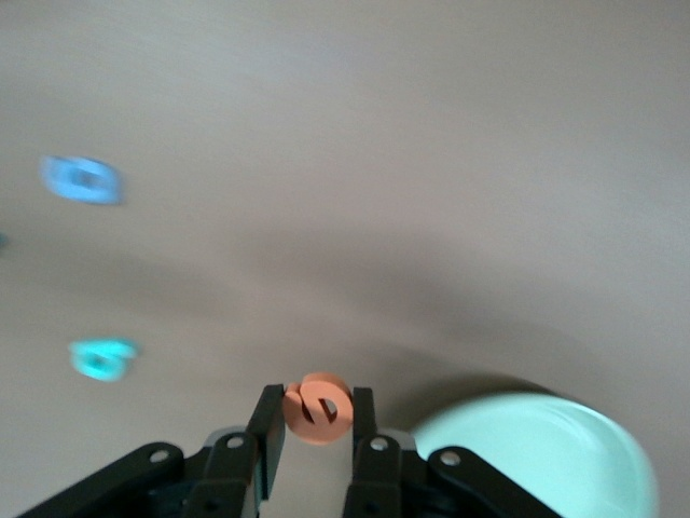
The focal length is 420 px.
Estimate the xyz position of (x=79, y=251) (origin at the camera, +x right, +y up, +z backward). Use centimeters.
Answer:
(-16.4, 0.5, -25.3)

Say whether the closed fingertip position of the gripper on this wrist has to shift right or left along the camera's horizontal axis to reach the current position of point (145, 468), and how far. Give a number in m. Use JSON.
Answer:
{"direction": "left", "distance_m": 0.040}

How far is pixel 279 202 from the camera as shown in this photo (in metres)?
0.253

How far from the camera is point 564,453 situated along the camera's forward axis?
0.298 m

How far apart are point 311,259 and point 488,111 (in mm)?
139

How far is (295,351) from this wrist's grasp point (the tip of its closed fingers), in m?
0.115

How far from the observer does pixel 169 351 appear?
0.892 ft

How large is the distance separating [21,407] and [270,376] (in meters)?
0.167

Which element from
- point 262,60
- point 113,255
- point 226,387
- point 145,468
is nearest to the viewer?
point 145,468

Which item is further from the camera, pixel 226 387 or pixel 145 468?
pixel 226 387

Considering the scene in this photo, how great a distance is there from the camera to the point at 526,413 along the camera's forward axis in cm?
28.6

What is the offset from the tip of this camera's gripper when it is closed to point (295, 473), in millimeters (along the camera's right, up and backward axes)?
(-26, -93, -134)

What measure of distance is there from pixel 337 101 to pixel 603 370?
257 millimetres

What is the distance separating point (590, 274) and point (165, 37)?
0.297 metres

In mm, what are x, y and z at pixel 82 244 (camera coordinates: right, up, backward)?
(-162, 10, -252)

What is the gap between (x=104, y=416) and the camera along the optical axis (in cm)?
28.0

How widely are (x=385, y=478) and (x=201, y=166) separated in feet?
0.673

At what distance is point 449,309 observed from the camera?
0.901 ft

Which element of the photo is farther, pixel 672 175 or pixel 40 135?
pixel 672 175

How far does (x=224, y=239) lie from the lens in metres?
0.257

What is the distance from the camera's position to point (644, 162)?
10.21 inches

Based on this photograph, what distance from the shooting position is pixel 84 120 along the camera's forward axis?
0.236 metres

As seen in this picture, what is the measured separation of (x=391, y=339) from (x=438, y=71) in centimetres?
16.7

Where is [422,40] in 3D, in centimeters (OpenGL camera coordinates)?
(4.2, 12.6, -23.7)

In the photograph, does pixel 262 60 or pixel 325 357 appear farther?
pixel 325 357

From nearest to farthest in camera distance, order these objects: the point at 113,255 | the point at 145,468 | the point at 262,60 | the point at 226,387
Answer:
1. the point at 145,468
2. the point at 262,60
3. the point at 113,255
4. the point at 226,387

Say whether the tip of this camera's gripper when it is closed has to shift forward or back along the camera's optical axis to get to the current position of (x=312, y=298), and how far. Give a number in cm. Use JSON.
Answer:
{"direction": "forward", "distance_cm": 10.5}
